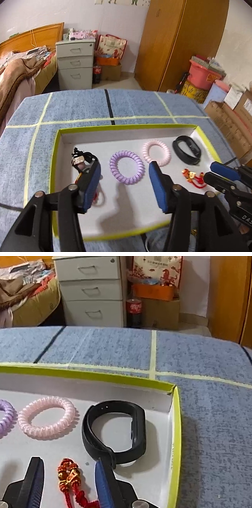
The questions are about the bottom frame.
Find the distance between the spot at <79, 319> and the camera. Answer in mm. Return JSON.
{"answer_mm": 1383}
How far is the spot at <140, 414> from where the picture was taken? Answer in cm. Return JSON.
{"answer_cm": 18.8}
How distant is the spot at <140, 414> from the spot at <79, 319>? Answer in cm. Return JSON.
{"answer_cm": 130.7}
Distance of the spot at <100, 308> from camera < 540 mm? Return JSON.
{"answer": false}
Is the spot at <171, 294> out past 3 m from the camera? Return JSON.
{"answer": false}
